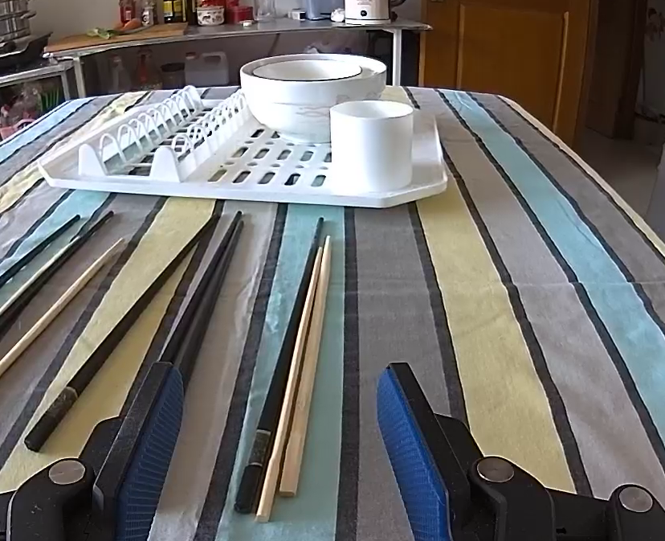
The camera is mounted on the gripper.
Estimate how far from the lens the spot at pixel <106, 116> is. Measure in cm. approx. 58.9 centimeters
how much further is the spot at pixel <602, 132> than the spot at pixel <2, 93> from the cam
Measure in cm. approx. 154.4 centimeters
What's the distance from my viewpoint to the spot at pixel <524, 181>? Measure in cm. approx. 42.3 centimeters
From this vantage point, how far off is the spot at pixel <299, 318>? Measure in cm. approx. 25.5 centimeters
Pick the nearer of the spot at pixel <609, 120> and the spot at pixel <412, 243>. the spot at pixel <412, 243>
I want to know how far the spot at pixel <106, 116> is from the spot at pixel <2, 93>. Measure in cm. approx. 98.0 centimeters
